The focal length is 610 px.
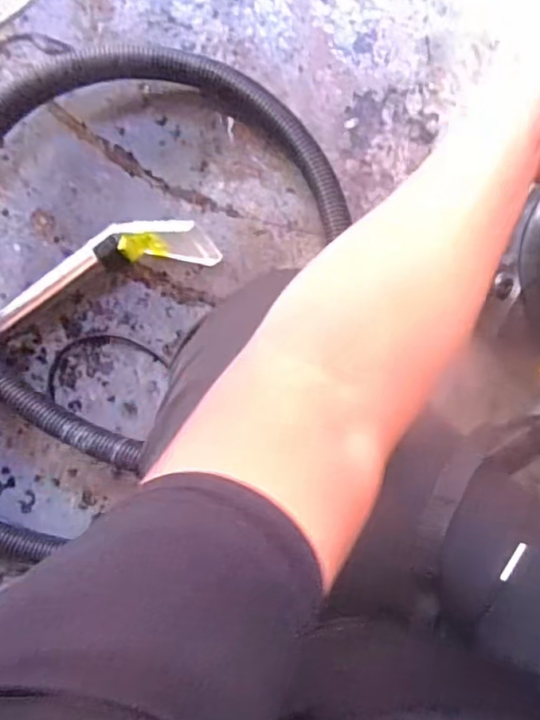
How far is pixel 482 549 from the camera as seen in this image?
0.449 meters

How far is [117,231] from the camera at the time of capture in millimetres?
860

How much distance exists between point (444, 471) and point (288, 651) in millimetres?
294

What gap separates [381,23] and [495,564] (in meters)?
0.729

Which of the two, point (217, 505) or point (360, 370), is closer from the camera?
point (217, 505)

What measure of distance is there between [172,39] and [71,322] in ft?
1.326

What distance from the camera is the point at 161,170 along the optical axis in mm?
906

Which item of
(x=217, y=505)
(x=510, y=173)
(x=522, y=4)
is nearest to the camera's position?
(x=217, y=505)

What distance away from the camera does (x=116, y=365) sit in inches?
35.71

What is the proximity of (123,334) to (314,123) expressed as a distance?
0.392 m

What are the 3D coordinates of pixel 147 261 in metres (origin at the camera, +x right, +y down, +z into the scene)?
(-0.162, -0.128, 0.891)

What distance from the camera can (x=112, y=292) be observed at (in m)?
0.906

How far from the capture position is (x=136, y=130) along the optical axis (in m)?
0.909

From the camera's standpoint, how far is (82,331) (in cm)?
90.8

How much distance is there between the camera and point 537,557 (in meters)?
0.450

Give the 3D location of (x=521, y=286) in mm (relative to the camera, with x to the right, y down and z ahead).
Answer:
(299, -85, 712)

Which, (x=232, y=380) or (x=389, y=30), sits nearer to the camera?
(x=232, y=380)

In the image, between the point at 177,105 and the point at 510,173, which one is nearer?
the point at 510,173

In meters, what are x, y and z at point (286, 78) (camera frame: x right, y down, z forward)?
(0.028, -0.370, 0.883)

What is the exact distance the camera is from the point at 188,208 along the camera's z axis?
90.1cm

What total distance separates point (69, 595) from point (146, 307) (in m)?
0.720

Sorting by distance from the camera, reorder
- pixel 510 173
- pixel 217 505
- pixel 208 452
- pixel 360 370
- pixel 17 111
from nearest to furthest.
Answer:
1. pixel 217 505
2. pixel 208 452
3. pixel 360 370
4. pixel 510 173
5. pixel 17 111

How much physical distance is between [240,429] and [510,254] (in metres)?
0.543
